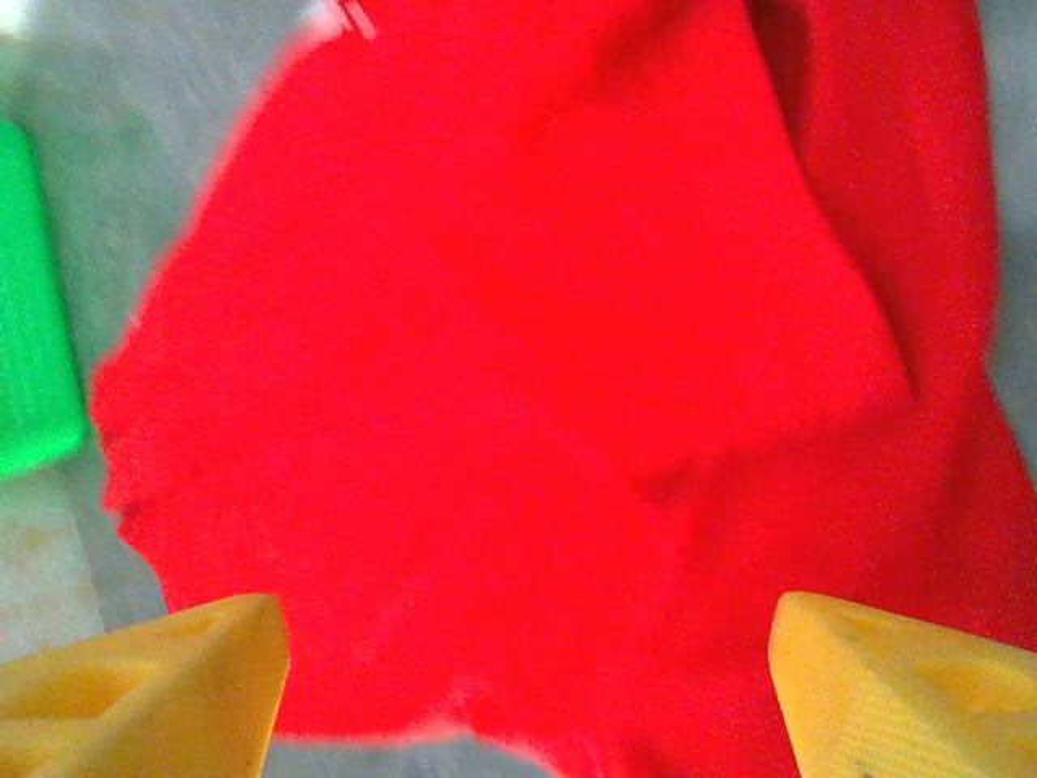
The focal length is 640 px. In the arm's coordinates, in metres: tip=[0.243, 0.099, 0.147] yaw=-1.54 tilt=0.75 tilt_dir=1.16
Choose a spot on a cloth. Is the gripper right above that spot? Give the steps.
Cloth: at (559, 336)
Where the gripper would land: (792, 454)
Gap right in the picture: about -0.081 m
Gap up in the picture: about 0.031 m
Picture right, in the arm's axes = (cos(yaw), sin(yaw)) = (cos(-1.54), sin(-1.54)) = (0.031, -1.000)
Picture up, in the arm's axes = (-sin(yaw), cos(yaw)) = (1.000, 0.031)
Move = gap right * picture right + gap up * picture up = -0.081 * (0.031, -1.000) + 0.031 * (1.000, 0.031) = (0.028, 0.082) m
New position = tip + move = (0.243, 0.099) + (0.028, 0.082) = (0.271, 0.181) m
Length of the move = sqrt(0.028^2 + 0.082^2) = 0.087 m
Lined up (within 0.02 m)? 0.087 >= 0.02, so no
